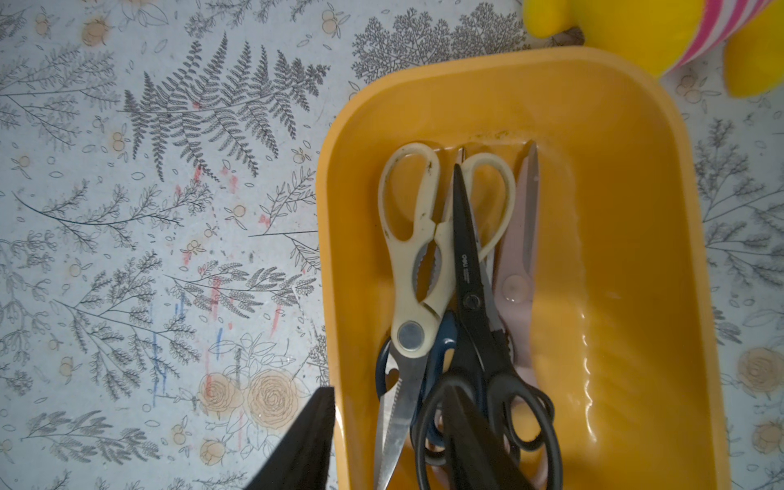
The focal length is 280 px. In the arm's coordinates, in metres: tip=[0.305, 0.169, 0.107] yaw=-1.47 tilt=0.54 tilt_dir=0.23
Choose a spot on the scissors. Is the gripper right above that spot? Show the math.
Scissors: at (417, 315)
Where the gripper would land: (397, 348)
Offset right in the picture ≈ 0.011 m
Offset up in the picture ≈ 0.018 m
Picture right, in the arm's axes = (cos(yaw), sin(yaw)) = (cos(-1.47), sin(-1.47)) = (0.101, -0.995)
Picture up, in the arm's axes = (-sin(yaw), cos(yaw)) = (0.995, 0.101)
Move = offset right * picture right + offset up * picture up = 0.011 * (0.101, -0.995) + 0.018 * (0.995, 0.101) = (0.019, -0.009) m
Target = tip + move = (0.305, 0.169) + (0.019, -0.009) = (0.324, 0.160) m
Distance to move = sqrt(0.019^2 + (-0.009)^2) = 0.021 m
Lined up (within 0.02 m)? 0.021 >= 0.02, so no
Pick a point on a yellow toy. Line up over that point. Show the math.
Yellow toy: at (660, 33)
Where the gripper would land: (397, 348)
Offset right in the picture ≈ 0.120 m
Offset up in the picture ≈ 0.143 m
Picture right, in the arm's axes = (cos(yaw), sin(yaw)) = (cos(-1.47), sin(-1.47)) = (0.101, -0.995)
Picture up, in the arm's axes = (-sin(yaw), cos(yaw)) = (0.995, 0.101)
Move = offset right * picture right + offset up * picture up = 0.120 * (0.101, -0.995) + 0.143 * (0.995, 0.101) = (0.154, -0.105) m
Target = tip + move = (0.305, 0.169) + (0.154, -0.105) = (0.459, 0.064) m
Distance to move = sqrt(0.154^2 + (-0.105)^2) = 0.186 m
Lined up already (within 0.02 m)? 0.186 >= 0.02, so no
